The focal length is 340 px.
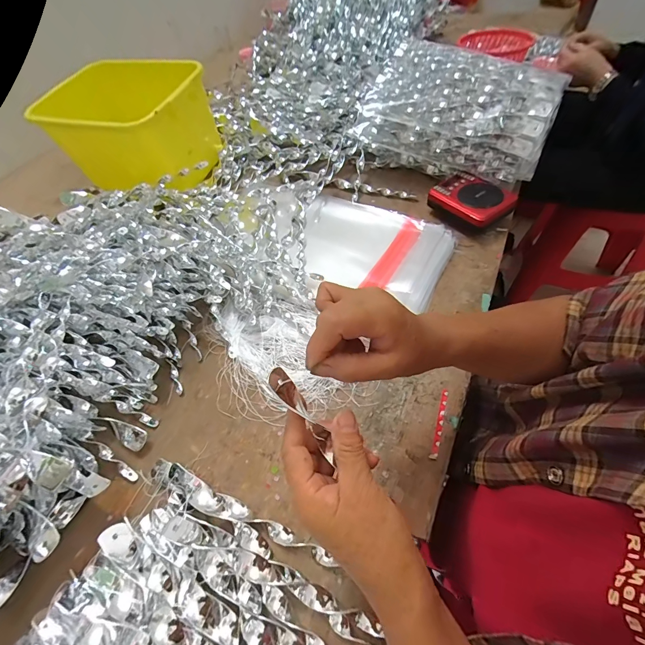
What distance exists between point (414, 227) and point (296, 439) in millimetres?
452

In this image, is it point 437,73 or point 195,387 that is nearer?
point 195,387

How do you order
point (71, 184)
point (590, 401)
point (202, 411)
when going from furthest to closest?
point (71, 184) > point (202, 411) > point (590, 401)

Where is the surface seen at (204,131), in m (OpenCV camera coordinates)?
(-0.263, -0.425, 0.753)

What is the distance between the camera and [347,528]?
0.697ft

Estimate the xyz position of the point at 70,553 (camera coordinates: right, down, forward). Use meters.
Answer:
(-0.276, 0.253, 0.371)

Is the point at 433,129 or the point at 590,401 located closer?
the point at 590,401

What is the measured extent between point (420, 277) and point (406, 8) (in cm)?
101.4

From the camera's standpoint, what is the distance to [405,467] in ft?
1.227

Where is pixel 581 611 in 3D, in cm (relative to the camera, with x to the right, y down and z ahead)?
(16.0, 17.9, 21.0)

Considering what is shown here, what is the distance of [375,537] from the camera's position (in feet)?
0.684

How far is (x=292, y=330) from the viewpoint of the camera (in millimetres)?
489

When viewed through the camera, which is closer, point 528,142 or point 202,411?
point 202,411

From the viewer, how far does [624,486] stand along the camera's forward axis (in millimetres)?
206

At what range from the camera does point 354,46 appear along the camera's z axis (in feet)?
3.414

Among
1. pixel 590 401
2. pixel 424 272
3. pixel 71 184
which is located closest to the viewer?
pixel 590 401

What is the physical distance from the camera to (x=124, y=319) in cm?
47.2

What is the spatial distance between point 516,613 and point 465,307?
1.131ft

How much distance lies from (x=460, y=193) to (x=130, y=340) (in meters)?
0.577

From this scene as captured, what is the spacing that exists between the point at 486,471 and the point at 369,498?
6.94 inches

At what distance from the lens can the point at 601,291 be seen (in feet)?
1.041

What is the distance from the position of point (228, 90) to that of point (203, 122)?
1.639 feet

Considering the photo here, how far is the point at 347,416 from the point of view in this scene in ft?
0.821
